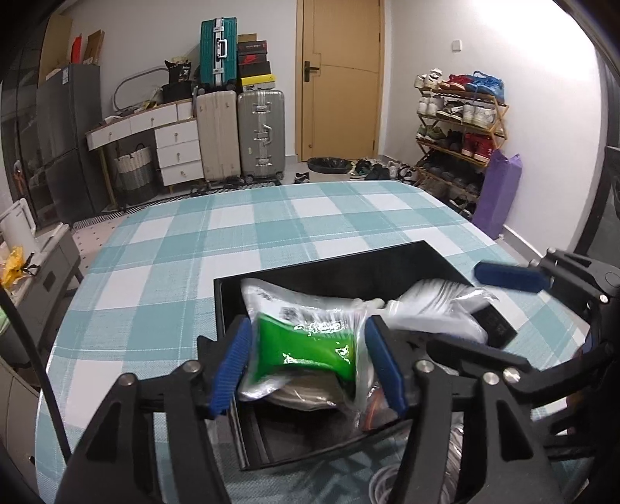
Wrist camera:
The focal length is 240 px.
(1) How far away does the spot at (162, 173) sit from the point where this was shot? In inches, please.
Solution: 59.4
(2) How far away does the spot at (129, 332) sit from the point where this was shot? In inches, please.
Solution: 7.2
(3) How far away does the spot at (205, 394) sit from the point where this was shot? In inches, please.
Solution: 2.4
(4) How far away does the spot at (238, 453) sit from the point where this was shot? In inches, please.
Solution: 2.6
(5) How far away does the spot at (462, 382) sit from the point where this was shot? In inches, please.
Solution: 2.6
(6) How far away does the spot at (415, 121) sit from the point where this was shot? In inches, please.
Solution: 69.9
